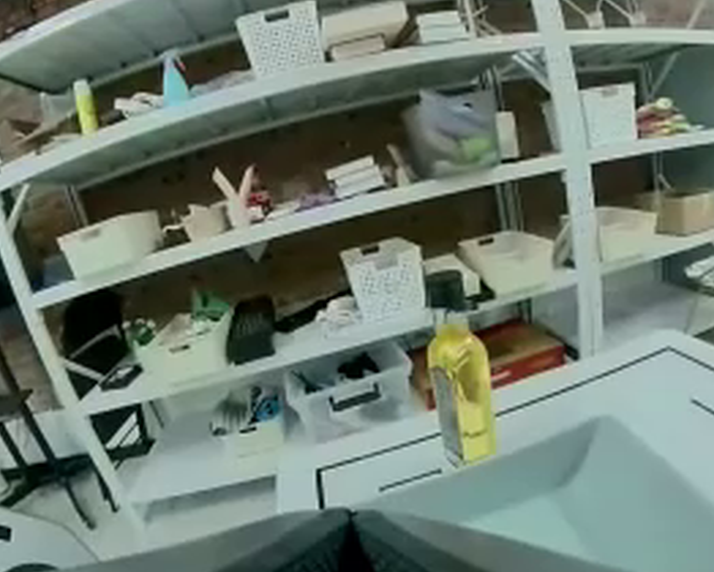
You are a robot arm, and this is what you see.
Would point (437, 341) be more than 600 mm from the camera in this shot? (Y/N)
N.
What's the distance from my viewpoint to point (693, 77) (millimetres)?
It's 1636 mm away.
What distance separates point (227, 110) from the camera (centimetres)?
It's about 126.8 cm away.
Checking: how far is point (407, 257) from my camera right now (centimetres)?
Estimated at 138.7 cm.
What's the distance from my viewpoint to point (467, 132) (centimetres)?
I'd say 124.2 cm.
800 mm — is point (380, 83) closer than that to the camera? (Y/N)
N.
